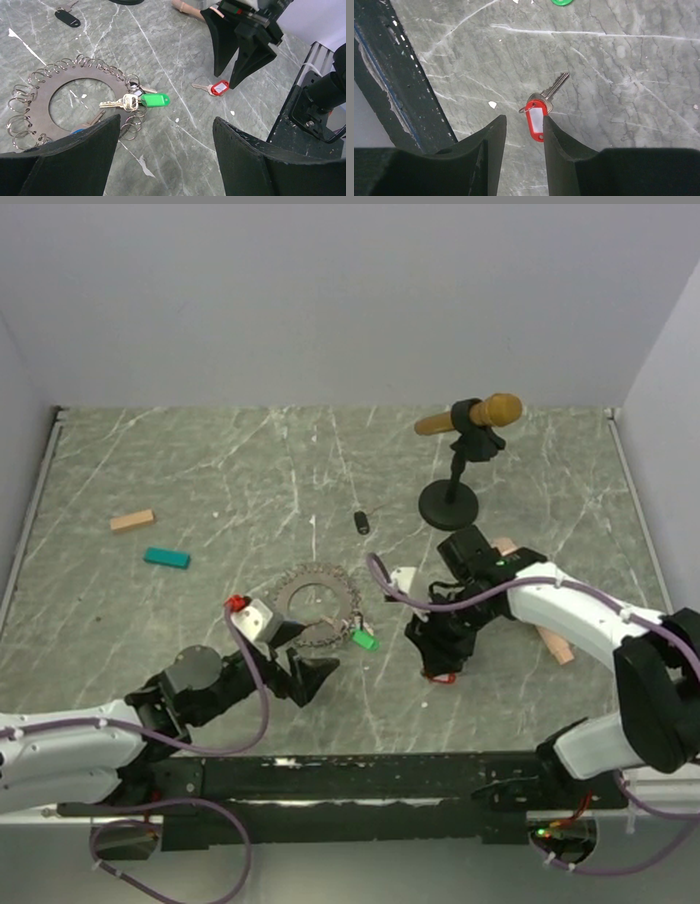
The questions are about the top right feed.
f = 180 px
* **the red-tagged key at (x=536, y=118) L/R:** right
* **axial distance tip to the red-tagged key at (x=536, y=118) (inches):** 0.8
